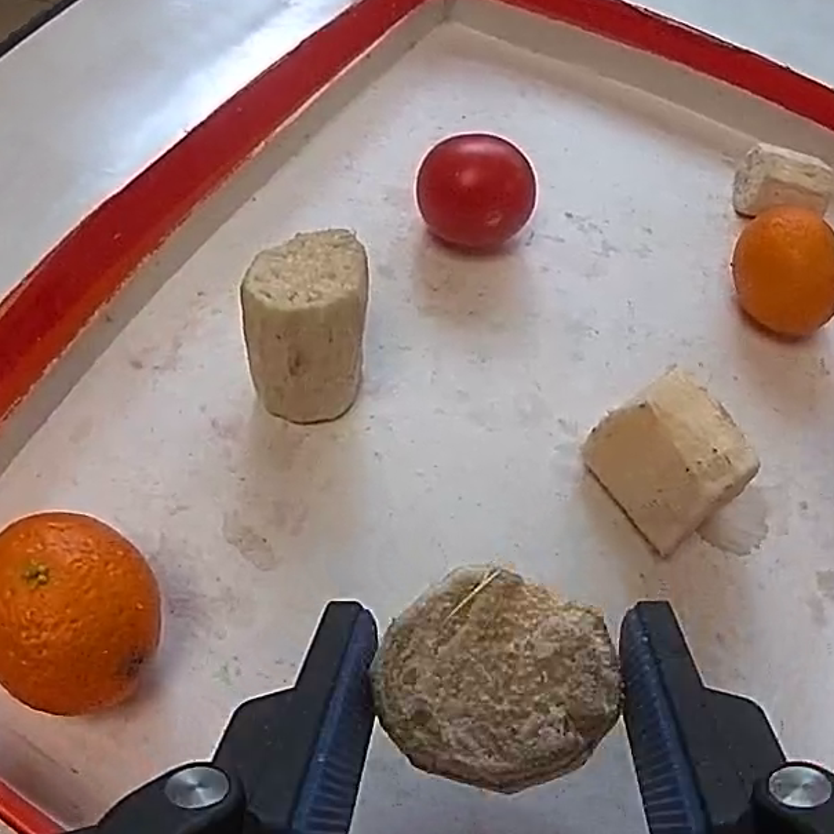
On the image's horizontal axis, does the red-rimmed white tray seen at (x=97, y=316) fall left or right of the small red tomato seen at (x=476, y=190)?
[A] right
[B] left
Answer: [B]
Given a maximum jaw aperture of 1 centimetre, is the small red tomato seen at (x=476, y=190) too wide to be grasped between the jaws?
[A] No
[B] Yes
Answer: [B]
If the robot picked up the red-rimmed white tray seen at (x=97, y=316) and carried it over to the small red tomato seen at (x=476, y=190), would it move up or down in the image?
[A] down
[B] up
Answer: [B]
